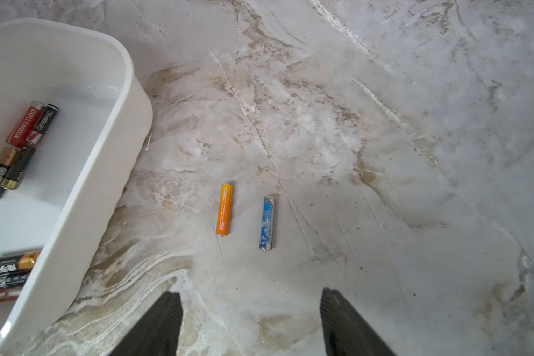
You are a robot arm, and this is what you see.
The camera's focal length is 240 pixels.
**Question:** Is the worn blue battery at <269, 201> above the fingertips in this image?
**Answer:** yes

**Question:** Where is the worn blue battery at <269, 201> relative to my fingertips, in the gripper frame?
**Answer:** 14 mm right / 29 mm down / 111 mm forward

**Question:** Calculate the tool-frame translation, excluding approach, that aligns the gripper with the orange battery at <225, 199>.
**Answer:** 25 mm left / 30 mm down

